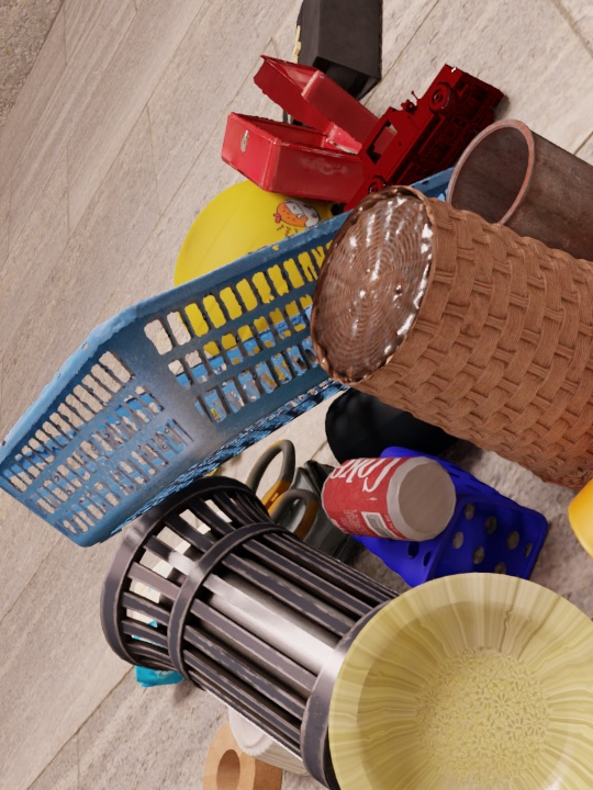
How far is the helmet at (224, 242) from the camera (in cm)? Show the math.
Endpoints: (262, 190), (208, 357)
True size: about 18.6 cm
Size in the image = sqrt((262 - 208)^2 + (357 - 190)^2) = 176 px
Focal length: about 1010 px
Distance = focal length * true size / size in the image = 1010 * 18.6 / 176 = 106.7 cm
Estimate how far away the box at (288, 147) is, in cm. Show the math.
Endpoints: (223, 135), (364, 170)
True size: about 14.9 cm
Size in the image = sqrt((364 - 223)^2 + (170 - 135)^2) = 145 px
Distance = focal length * true size / size in the image = 1010 * 14.9 / 145 = 103.8 cm
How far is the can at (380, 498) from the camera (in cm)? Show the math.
Endpoints: (321, 498), (456, 498)
True size: about 9.0 cm
Size in the image = 456 - 321 = 135 px
Distance = focal length * true size / size in the image = 1010 * 9.0 / 135 = 67.3 cm
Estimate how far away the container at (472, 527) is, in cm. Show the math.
Endpoints: (355, 538), (548, 523)
True size: about 14.0 cm
Size in the image = sqrt((548 - 355)^2 + (538 - 523)^2) = 194 px
Distance = focal length * true size / size in the image = 1010 * 14.0 / 194 = 72.9 cm
